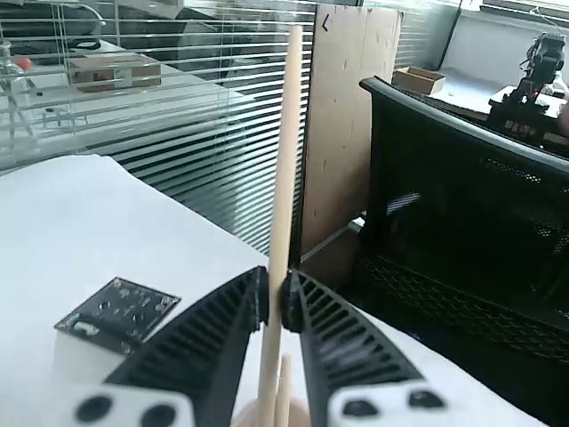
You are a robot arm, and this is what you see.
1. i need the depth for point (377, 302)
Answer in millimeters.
706 millimeters
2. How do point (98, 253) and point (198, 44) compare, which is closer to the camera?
point (98, 253)
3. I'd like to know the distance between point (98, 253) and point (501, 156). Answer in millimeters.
479 millimeters
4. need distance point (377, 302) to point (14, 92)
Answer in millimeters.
655 millimeters
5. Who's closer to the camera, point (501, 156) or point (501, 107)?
point (501, 156)
